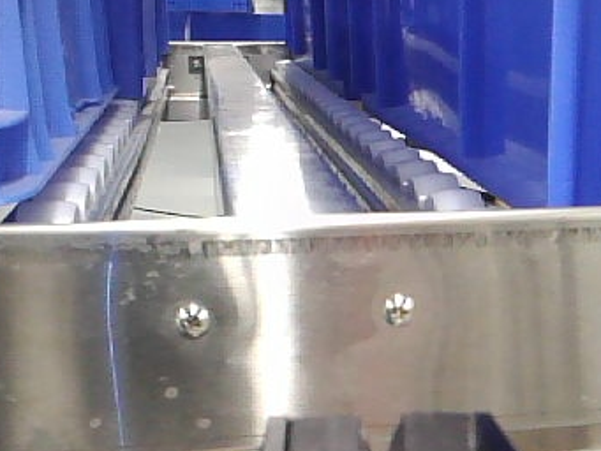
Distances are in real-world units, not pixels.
What's the distance between the point at column 363, row 99 and the point at column 140, row 64? Approx. 17.8 cm
The point at column 372, row 78 and the point at column 18, row 302: distance? Approx. 42.4 cm
The point at column 362, row 369 to the point at column 111, row 245, how far? Approx. 7.5 cm
Work out how far the point at column 363, row 99 is from the camera's viewpoint. Approx. 63.9 cm
Which is closest to the camera between the point at column 14, row 399 and the point at column 140, row 64? The point at column 14, row 399
Could you estimate how far the point at column 18, row 302 is from the camera? Approx. 23.0 cm
